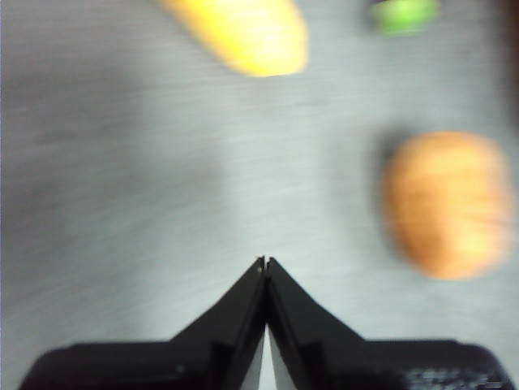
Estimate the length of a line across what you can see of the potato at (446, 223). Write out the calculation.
Real span ≈ 9.0 cm
Edge pixels: (446, 132), (446, 279)
Span in pixels = 279 − 132 = 147 px
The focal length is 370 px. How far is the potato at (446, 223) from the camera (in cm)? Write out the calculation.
Depth = focal length × real span / span in pixels = 370 × 9.0 / 147 = 22.7 cm
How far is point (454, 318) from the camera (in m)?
0.26
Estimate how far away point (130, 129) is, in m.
0.19
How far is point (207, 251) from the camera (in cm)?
19.9
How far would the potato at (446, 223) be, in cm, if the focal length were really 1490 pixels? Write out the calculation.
Depth = focal length × real span / span in pixels = 1490 × 9.0 / 147 = 91.2 cm
